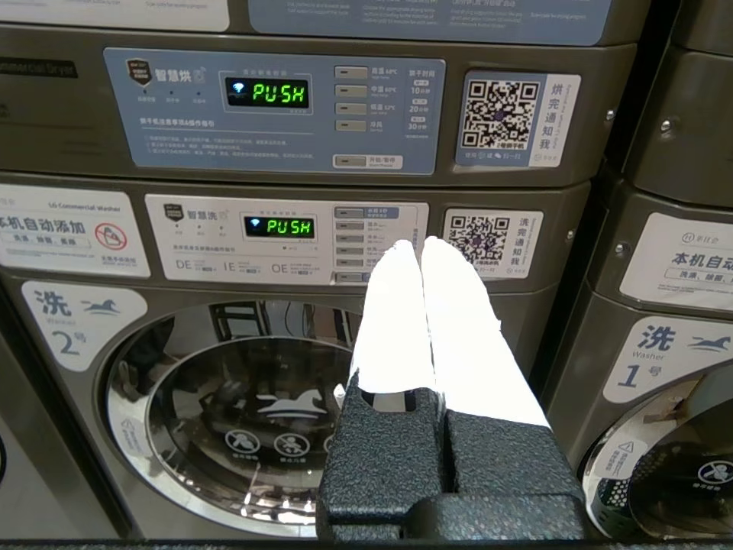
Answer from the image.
> If the image were mirrored left to right before planning, on which side, right or left, would the dryer appear?
left
> Ignoring the half of the frame that the dryer is missing from, which half remains to look at, right or left?
right
